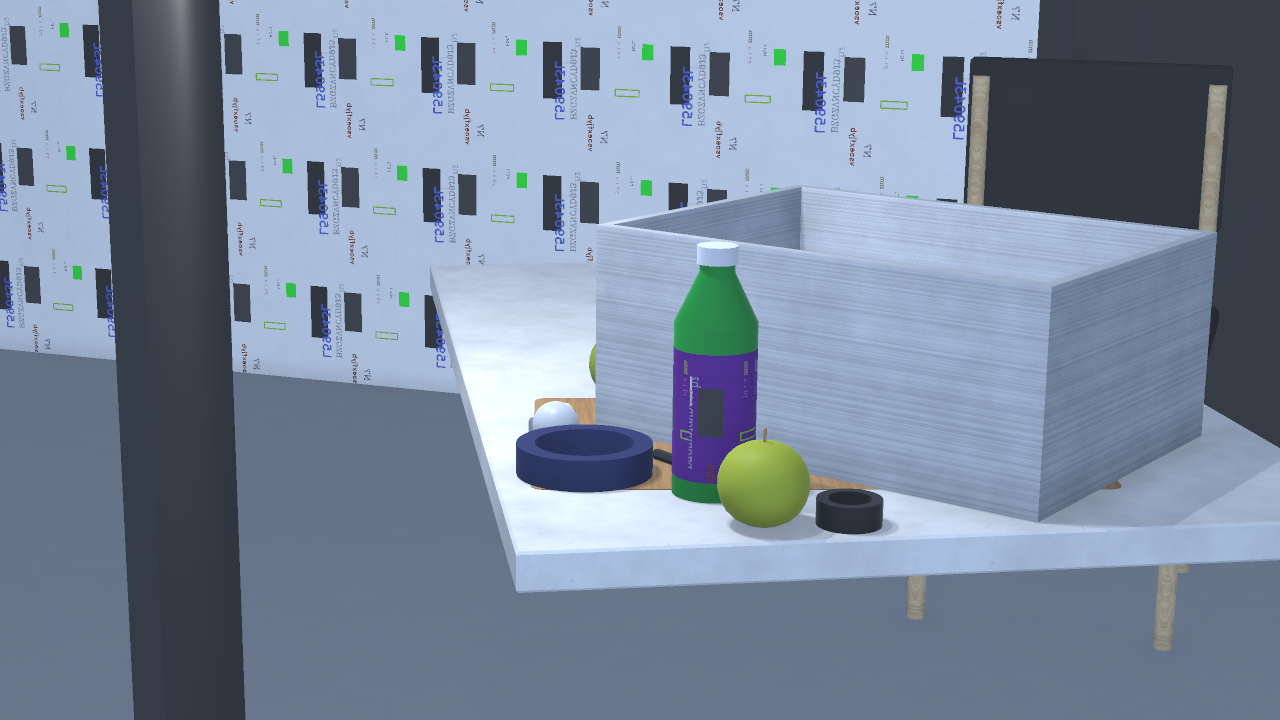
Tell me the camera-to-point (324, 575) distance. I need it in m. 3.32 metres
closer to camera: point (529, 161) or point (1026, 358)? point (1026, 358)
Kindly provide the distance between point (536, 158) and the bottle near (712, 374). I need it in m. 2.96 metres
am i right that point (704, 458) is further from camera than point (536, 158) no
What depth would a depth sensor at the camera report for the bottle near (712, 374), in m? 1.43 metres
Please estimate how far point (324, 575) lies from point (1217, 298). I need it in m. 1.59 metres
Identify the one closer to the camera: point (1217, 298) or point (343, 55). point (1217, 298)
